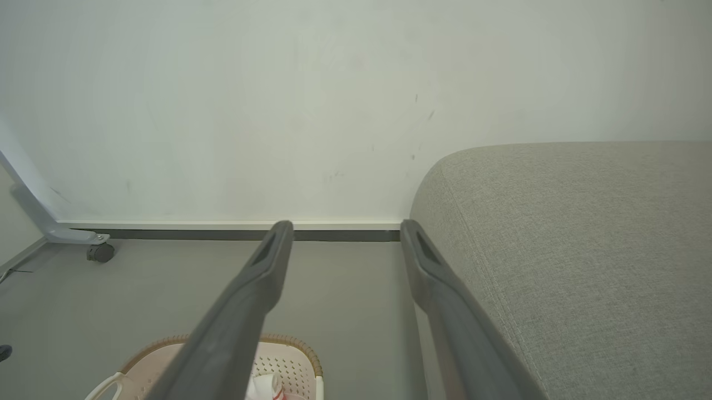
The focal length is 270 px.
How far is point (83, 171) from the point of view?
0.662 meters

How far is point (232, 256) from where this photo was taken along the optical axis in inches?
28.62

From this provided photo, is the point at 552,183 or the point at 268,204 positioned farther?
the point at 268,204

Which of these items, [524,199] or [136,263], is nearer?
[524,199]

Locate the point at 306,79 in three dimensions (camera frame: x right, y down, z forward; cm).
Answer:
(-10.1, -27.9, 52.0)

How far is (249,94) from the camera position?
542 mm

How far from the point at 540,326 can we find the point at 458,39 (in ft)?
1.632

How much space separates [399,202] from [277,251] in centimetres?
60.5

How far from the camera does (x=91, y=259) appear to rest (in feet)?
2.245

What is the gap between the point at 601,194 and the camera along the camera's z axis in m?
0.272

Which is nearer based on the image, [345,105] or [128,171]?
[345,105]

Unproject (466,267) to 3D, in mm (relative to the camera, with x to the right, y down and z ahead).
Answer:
(114, 50, 274)

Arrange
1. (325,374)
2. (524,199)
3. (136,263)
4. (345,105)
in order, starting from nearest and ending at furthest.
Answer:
(524,199), (325,374), (345,105), (136,263)

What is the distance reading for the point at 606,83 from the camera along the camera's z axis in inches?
19.38

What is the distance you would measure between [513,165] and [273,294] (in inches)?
14.71

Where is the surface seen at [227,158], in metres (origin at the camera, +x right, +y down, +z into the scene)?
(-0.309, -0.147, 0.626)

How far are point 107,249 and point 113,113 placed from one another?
38.9 centimetres

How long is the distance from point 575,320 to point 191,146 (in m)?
0.744

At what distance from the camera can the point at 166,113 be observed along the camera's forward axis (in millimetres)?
569

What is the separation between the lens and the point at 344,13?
454 millimetres

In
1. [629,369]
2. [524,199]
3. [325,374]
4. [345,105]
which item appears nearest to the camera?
[629,369]

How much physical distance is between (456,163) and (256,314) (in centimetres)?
39.5

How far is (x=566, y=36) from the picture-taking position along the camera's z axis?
45.2cm
